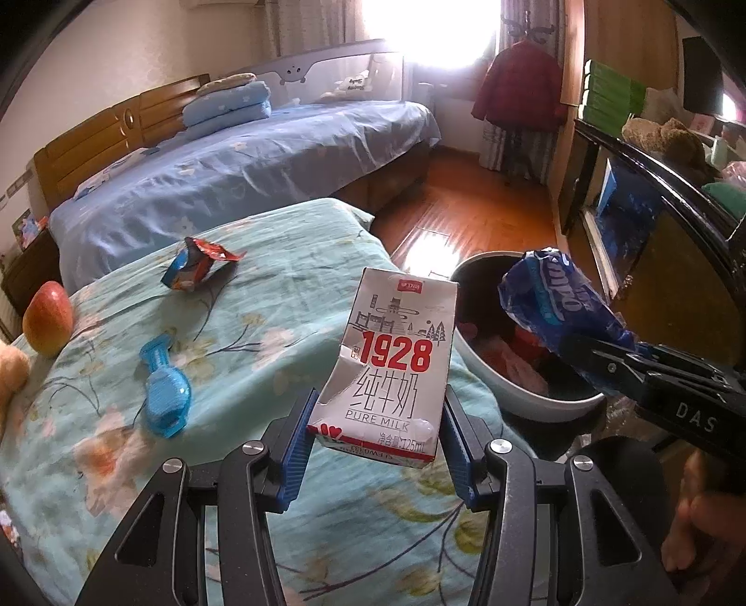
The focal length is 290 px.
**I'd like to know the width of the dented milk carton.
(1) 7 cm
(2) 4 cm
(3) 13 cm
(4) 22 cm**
(2)

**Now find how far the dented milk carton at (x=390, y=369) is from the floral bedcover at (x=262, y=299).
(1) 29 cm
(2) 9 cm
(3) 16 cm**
(3)

